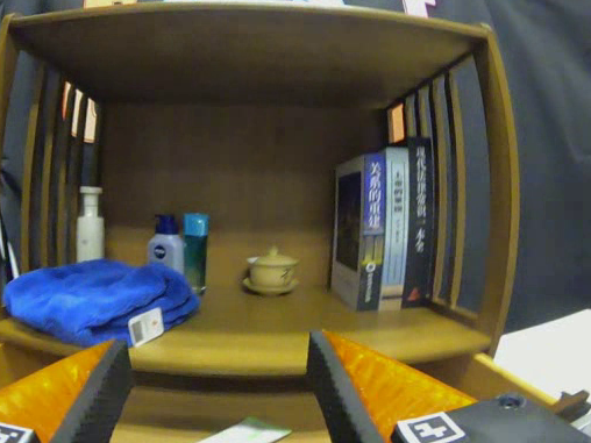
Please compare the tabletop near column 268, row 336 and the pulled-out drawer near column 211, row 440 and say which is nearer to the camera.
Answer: the pulled-out drawer
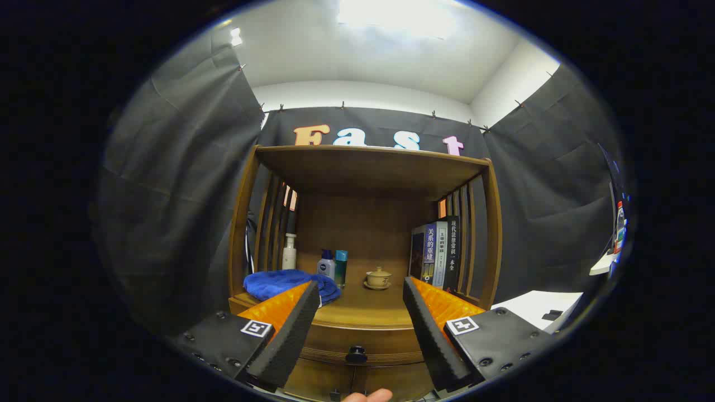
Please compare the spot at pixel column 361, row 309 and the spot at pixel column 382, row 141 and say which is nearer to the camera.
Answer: the spot at pixel column 361, row 309
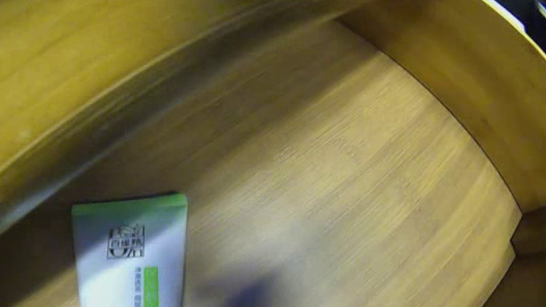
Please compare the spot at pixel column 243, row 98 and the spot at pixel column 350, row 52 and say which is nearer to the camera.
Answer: the spot at pixel column 243, row 98
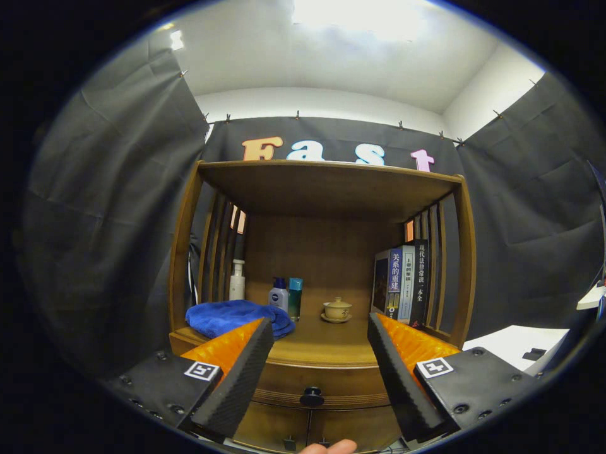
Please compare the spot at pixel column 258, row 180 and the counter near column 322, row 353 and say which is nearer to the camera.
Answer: the counter near column 322, row 353
